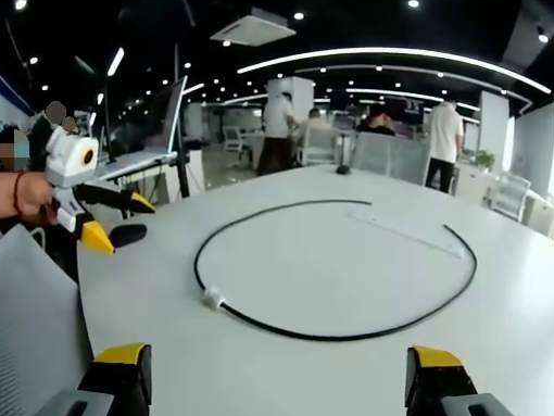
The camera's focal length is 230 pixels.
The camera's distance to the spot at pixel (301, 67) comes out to 512.1 cm.
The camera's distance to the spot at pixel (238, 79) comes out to 536.3 cm.
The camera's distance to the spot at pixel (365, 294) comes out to 29.1 cm.
